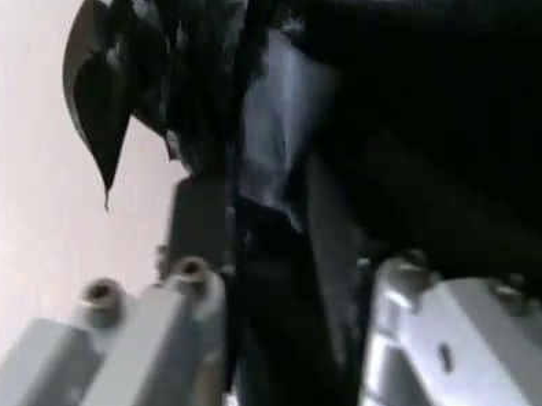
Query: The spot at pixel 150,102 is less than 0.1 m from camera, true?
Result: nope
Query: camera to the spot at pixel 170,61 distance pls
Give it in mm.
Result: In camera coordinates, the spot at pixel 170,61 has a depth of 133 mm.
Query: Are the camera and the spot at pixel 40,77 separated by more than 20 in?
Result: nope
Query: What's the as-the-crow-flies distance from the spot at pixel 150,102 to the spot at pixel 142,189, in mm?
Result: A straight line from the spot at pixel 150,102 to the spot at pixel 142,189 would be 94 mm long.
